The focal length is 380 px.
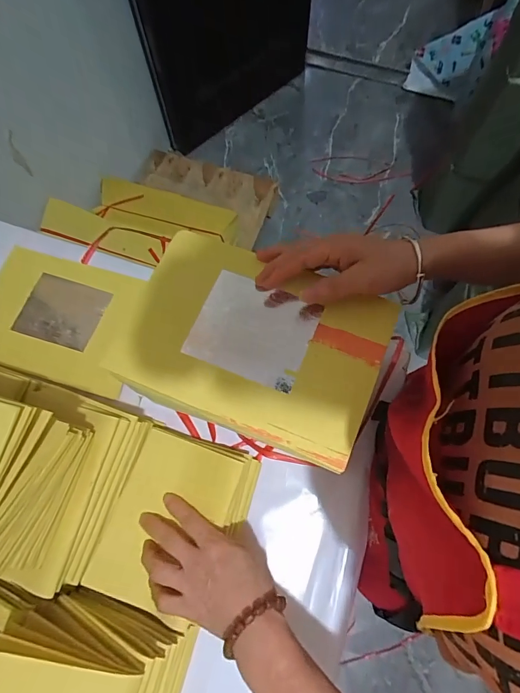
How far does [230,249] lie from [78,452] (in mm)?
230

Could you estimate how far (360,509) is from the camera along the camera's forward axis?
0.424 meters

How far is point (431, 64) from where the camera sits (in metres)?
1.760

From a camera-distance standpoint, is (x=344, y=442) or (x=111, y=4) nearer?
(x=344, y=442)

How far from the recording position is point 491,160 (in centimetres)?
119.3

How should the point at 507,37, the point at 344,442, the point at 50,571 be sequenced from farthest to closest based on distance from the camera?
the point at 507,37, the point at 50,571, the point at 344,442

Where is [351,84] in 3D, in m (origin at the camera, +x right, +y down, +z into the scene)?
(0.451, -1.293, 1.866)

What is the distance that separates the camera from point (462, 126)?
109.3 centimetres

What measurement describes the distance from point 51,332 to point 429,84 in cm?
210.6

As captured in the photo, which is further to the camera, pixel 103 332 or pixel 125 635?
pixel 103 332

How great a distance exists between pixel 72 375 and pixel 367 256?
0.377 meters

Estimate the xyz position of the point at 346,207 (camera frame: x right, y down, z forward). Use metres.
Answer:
(0.384, -0.616, 1.678)

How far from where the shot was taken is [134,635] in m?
0.327

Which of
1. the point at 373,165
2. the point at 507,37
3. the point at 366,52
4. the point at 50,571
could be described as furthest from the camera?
the point at 366,52

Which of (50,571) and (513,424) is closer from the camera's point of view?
(513,424)

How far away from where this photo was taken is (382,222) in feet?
5.259

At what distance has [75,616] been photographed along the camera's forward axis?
0.331 metres

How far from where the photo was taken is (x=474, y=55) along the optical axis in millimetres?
1627

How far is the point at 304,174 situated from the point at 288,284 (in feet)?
5.082

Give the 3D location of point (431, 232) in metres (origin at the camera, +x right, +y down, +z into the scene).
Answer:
(0.721, -0.482, 1.595)

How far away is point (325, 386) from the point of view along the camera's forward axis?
0.320 metres

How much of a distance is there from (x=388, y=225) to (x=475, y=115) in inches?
22.28

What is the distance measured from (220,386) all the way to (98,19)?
5.223 ft
